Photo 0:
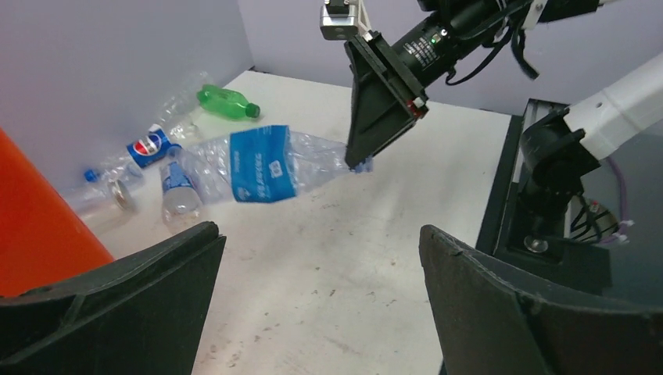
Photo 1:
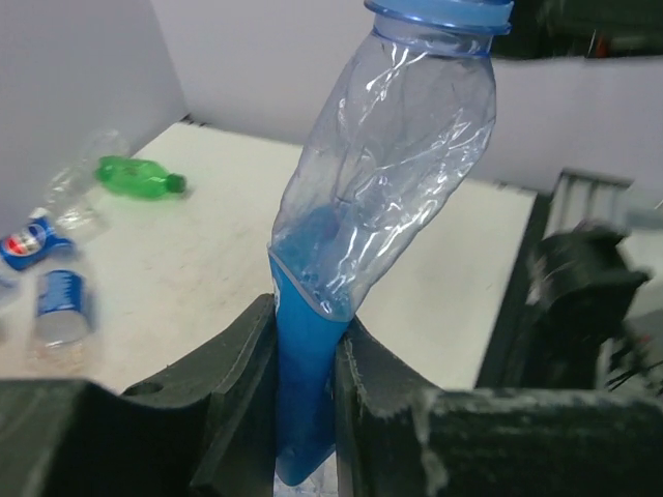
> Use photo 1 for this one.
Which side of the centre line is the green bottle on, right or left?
Left
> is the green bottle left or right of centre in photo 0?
Left
